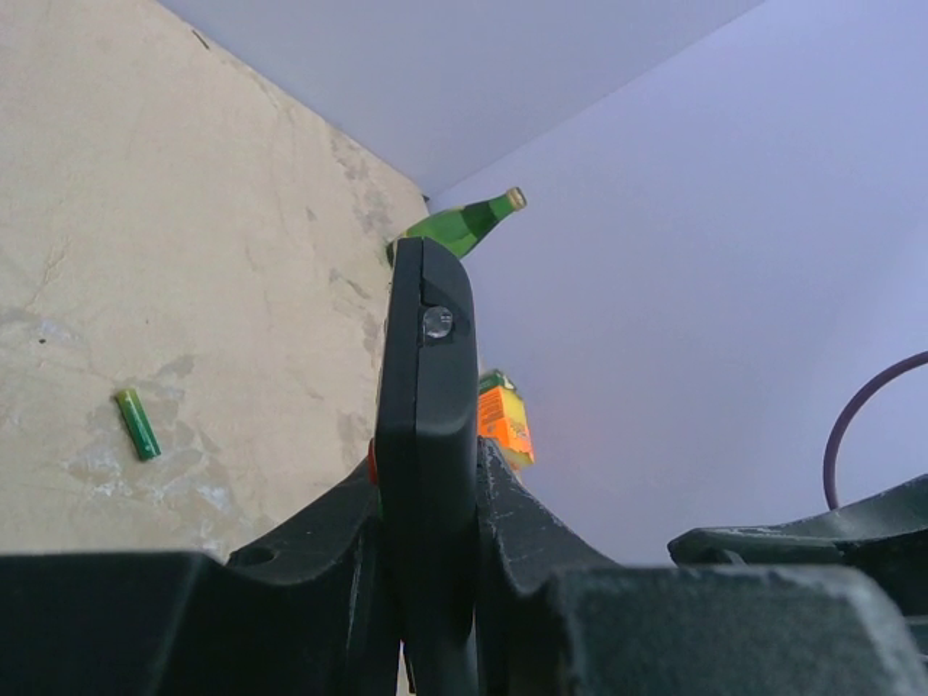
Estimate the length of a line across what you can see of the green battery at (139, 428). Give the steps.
Real size ≈ 4.3 cm
Opposite edges: (123, 389), (151, 458)
Apparent size = √((151 - 123)² + (458 - 389)²) = 74 px
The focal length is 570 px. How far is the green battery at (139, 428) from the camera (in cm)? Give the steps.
Distance = focal length × real size / apparent size = 570 × 4.3 / 74 = 33.1 cm
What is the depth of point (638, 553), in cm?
78.3
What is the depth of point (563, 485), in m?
0.838
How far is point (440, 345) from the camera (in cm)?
8.3
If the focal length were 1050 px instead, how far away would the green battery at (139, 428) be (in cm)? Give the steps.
Distance = focal length × real size / apparent size = 1050 × 4.3 / 74 = 61.0 cm
